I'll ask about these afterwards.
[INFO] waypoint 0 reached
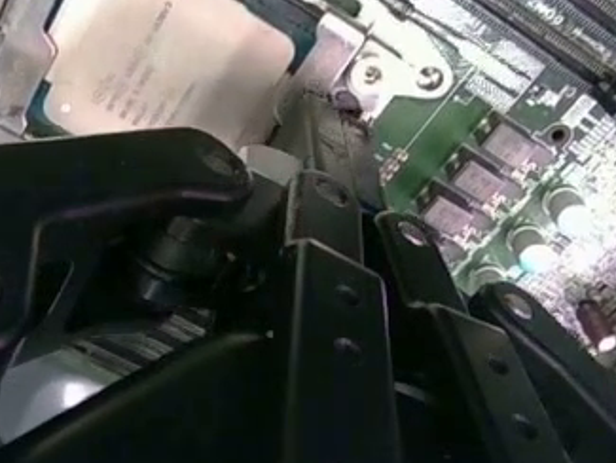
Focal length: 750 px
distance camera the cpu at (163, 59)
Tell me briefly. Around 14.9 cm.
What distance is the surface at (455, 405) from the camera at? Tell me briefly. Estimated at 9.0 cm.
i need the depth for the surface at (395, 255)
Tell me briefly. It's roughly 11.9 cm from the lens.
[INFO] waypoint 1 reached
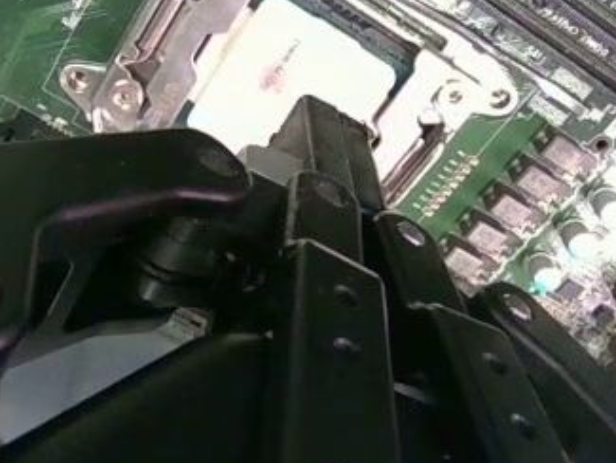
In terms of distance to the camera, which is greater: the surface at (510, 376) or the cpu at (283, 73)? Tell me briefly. I'd go with the cpu at (283, 73).
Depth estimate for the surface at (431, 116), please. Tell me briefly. Close to 19.9 cm.
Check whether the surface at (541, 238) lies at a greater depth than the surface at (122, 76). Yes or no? Yes.
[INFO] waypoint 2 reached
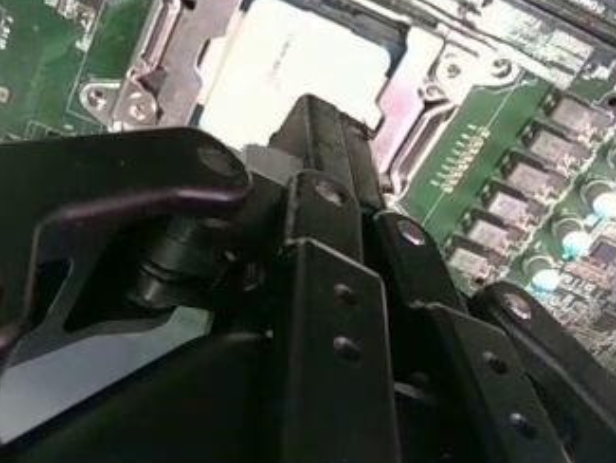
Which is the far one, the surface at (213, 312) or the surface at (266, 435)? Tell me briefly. The more distant is the surface at (213, 312).
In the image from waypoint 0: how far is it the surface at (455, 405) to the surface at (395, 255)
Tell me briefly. It comes to 3.3 cm.
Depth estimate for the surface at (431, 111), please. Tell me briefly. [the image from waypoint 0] 16.5 cm or so.
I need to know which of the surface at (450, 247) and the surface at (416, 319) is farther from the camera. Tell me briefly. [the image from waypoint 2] The surface at (450, 247).
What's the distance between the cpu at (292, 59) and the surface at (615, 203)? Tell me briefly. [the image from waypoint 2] Approximately 9.9 cm.
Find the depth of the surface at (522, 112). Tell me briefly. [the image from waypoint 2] I'd estimate 20.7 cm.
